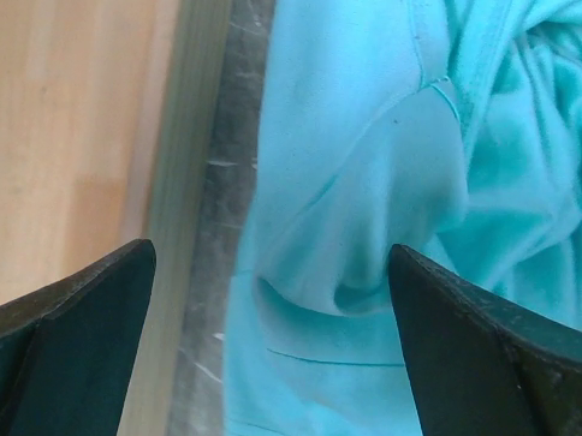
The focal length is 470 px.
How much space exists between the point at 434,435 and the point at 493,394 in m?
0.04

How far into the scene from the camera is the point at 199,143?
26.8 cm

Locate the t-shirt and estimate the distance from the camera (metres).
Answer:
(373, 169), 0.155 metres

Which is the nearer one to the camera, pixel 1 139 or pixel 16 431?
pixel 16 431

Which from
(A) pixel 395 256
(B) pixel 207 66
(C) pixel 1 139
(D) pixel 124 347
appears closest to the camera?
(D) pixel 124 347

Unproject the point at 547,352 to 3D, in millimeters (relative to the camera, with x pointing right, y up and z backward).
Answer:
(38, -20, -72)

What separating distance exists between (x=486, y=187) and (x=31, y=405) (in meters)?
0.16

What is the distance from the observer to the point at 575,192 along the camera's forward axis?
0.19 m

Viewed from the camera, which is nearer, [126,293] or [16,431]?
[16,431]

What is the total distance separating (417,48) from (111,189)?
212 mm

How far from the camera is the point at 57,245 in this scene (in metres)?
0.31

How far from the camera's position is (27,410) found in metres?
0.08

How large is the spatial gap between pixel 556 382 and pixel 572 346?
0.01m

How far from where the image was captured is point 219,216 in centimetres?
27.8

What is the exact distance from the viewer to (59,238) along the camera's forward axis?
0.31 meters

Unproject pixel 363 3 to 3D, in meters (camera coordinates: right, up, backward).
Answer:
(0.027, 0.079, -0.171)

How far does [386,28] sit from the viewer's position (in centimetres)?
16.8

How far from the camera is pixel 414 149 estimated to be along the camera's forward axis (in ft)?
0.52
